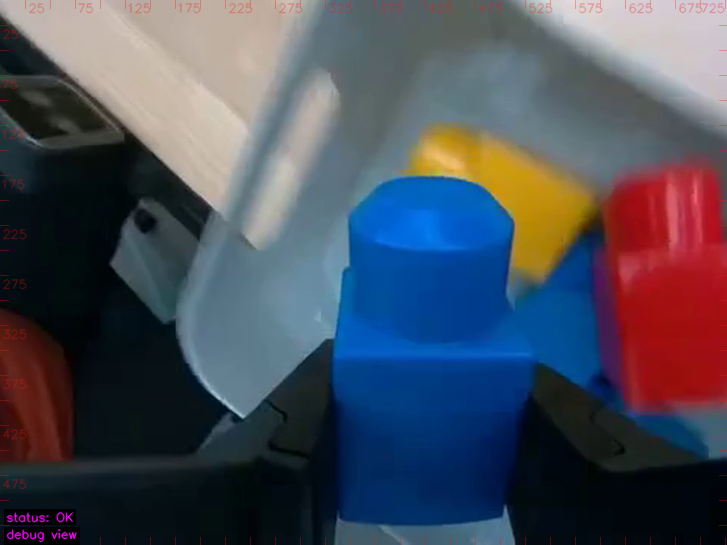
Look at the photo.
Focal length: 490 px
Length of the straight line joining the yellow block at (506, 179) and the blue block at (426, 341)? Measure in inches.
3.4 in
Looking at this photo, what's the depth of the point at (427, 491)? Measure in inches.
Approximately 3.3 in.
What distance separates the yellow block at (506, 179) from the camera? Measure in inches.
Roughly 5.7 in.
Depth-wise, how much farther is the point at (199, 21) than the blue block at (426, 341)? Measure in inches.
Depth difference is 5.4 in.
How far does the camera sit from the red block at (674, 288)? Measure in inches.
The camera is 4.9 in from the red block at (674, 288).
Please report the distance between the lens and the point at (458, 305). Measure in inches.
2.9 in, roughly.
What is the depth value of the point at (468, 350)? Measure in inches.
It's roughly 2.9 in from the lens.
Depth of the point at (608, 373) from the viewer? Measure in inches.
5.8 in or so.
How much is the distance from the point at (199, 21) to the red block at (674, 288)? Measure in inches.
Looks like 8.3 in.
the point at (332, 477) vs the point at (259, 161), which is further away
The point at (259, 161) is deeper.
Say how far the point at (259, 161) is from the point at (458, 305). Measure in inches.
approx 6.6 in
